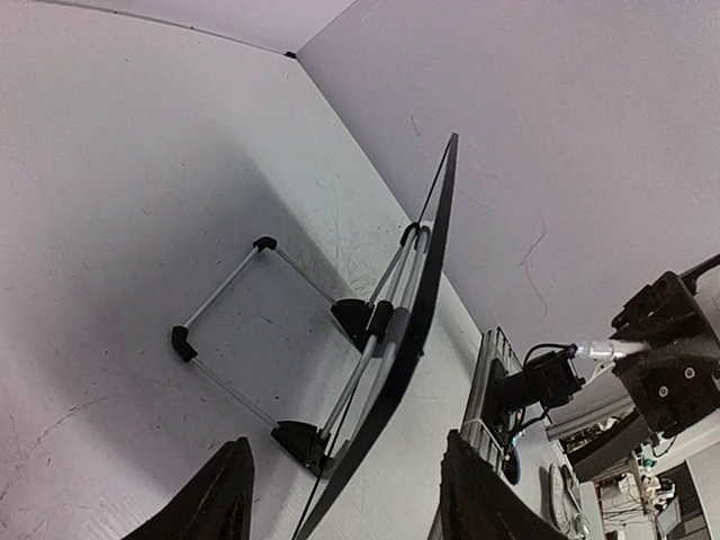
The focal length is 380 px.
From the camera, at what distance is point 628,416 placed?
93.3 centimetres

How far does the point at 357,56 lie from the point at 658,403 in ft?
2.54

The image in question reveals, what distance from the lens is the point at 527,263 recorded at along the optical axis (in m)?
0.70

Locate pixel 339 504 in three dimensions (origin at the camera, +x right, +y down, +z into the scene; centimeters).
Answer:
(-0.9, 19.7, 27.1)

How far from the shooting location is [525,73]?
60.7 cm

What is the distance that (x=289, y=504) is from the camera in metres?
0.24

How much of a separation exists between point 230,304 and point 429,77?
0.60 meters

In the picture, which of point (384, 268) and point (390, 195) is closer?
point (384, 268)

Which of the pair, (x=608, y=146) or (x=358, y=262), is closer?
(x=358, y=262)

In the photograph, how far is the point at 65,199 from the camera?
0.718 feet

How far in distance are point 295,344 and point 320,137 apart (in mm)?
391

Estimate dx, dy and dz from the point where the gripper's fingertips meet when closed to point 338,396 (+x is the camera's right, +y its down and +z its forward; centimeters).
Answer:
(-1.2, 7.2, 24.7)

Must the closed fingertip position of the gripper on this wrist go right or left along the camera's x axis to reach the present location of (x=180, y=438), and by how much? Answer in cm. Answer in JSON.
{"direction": "left", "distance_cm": 10.8}

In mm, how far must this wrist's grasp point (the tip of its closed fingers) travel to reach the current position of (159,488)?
164

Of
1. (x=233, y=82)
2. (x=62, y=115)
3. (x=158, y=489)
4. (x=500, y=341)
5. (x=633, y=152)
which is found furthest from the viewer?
(x=500, y=341)

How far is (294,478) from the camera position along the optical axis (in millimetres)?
256

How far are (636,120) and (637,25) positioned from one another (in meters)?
0.19

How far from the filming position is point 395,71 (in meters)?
0.70

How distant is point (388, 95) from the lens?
71.9 centimetres

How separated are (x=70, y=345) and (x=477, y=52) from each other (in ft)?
2.48

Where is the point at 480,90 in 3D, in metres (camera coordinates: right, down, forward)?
(0.248, -0.328, 0.650)

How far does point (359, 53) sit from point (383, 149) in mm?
214

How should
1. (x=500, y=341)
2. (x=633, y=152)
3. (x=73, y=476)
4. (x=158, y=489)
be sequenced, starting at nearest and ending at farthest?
(x=73, y=476)
(x=158, y=489)
(x=633, y=152)
(x=500, y=341)

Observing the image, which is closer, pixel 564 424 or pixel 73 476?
pixel 73 476

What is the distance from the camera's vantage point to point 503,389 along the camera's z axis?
58.5 centimetres

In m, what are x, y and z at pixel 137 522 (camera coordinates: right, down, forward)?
(-0.119, 0.145, 0.157)

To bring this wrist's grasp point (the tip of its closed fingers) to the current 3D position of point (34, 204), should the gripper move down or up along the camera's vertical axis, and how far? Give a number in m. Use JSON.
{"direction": "up", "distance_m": 0.092}
